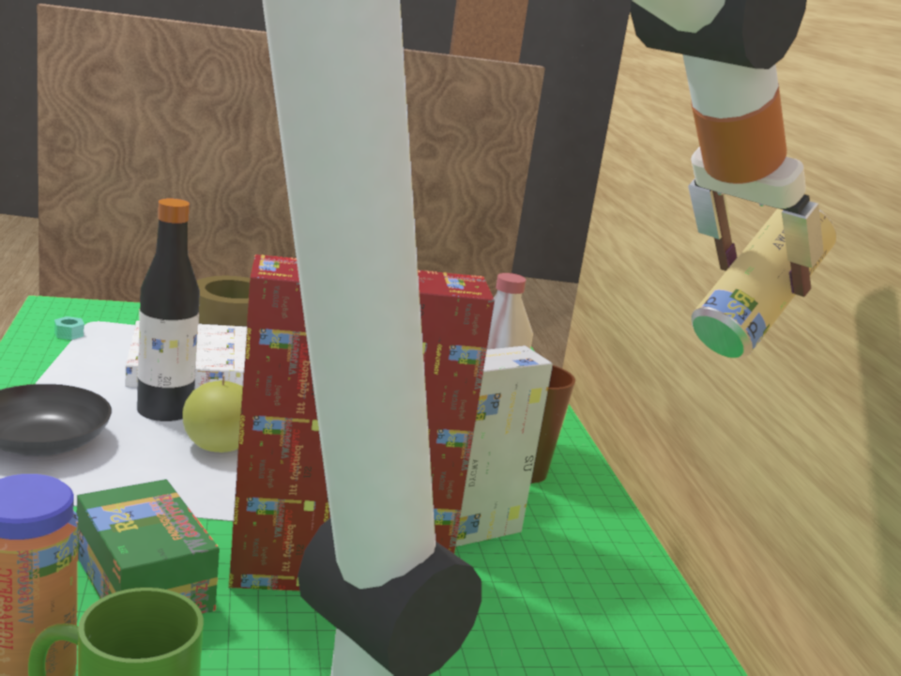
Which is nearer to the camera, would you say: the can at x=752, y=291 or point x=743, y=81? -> point x=743, y=81
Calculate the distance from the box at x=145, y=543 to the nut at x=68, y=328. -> roughly 553 millimeters
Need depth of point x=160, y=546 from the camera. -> roughly 769 millimeters
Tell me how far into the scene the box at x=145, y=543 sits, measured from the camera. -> roughly 771 millimeters
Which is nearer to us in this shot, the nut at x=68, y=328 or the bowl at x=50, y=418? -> the bowl
